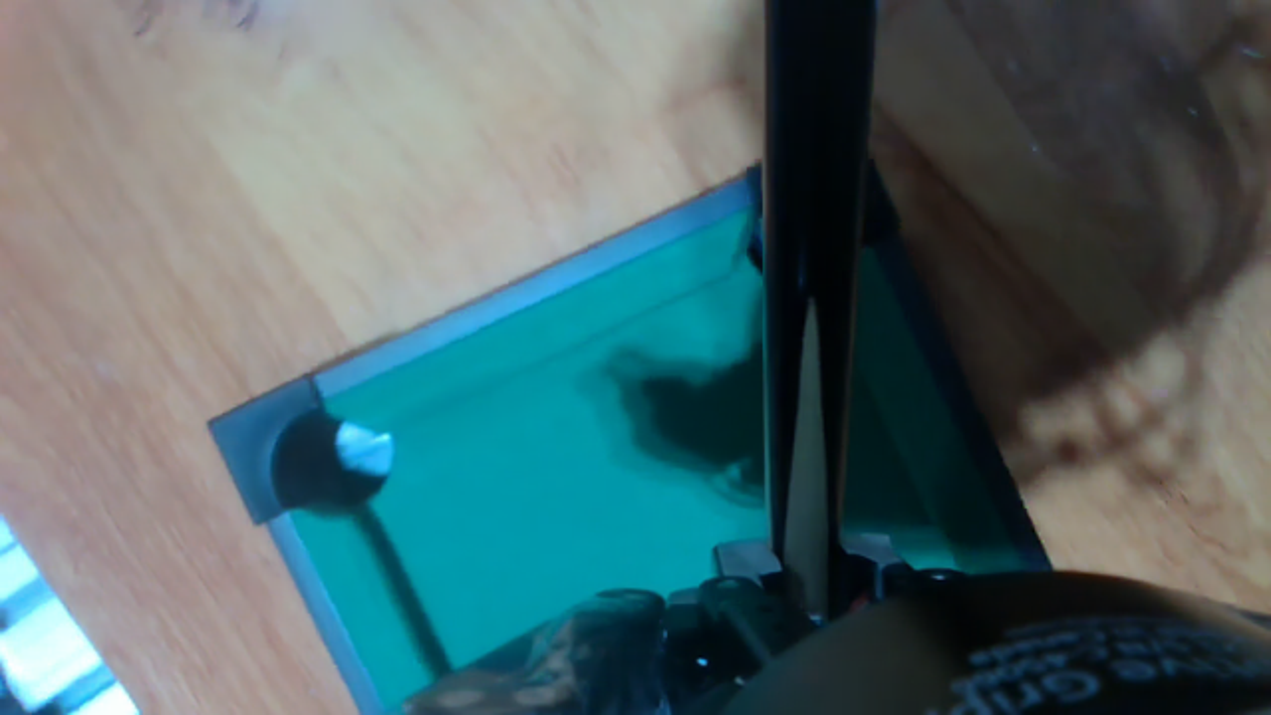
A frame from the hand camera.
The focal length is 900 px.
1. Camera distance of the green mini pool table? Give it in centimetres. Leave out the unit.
31.6
